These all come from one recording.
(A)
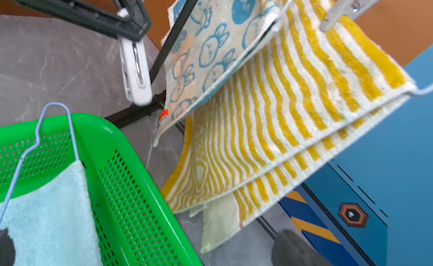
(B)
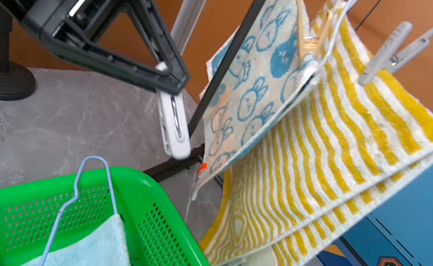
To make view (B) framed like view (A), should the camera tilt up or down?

Down

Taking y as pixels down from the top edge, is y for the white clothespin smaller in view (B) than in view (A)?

No

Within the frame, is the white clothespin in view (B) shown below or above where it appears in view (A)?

Below

